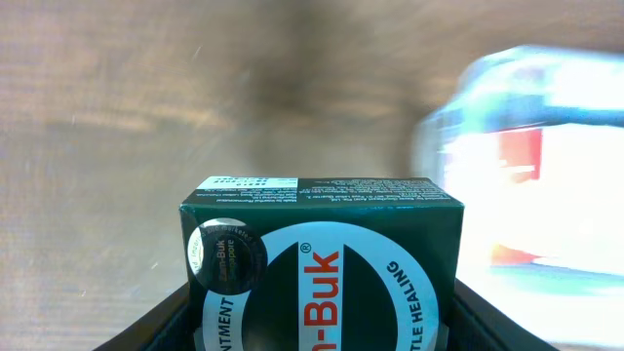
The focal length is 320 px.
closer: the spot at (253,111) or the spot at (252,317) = the spot at (252,317)
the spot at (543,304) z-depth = 25.5 cm
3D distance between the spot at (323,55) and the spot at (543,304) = 26.9 cm
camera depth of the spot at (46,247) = 23.1 cm
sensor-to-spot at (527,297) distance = 25.4 cm
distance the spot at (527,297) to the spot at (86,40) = 40.1 cm
